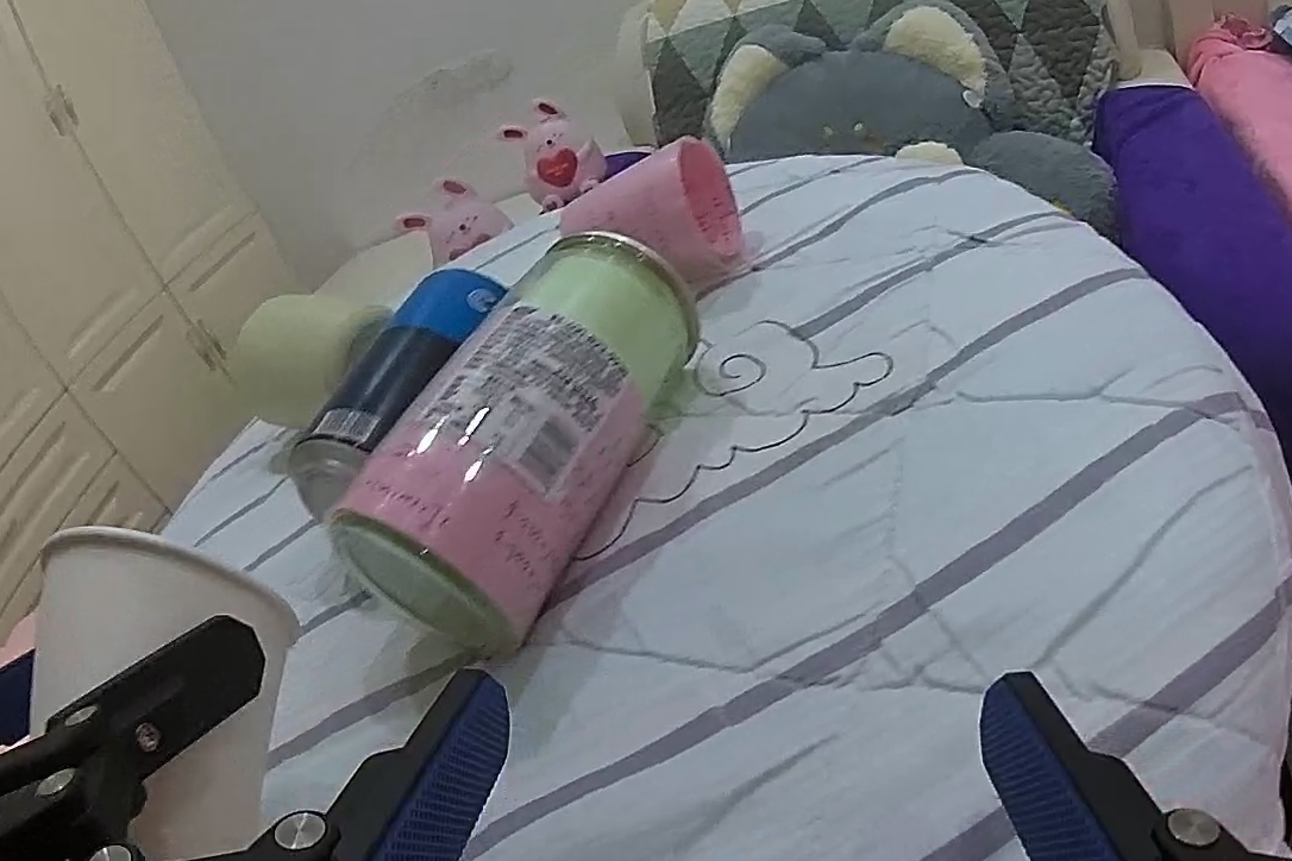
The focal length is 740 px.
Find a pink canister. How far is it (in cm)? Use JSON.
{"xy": [466, 516], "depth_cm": 17.4}
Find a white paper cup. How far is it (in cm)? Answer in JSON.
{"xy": [115, 591], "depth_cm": 10.7}
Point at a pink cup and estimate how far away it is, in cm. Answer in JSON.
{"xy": [671, 200], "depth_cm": 28.8}
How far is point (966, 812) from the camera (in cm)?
12.9
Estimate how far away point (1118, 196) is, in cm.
59.8
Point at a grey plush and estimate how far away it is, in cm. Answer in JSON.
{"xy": [863, 98], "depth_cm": 75.9}
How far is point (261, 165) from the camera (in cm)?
155.5
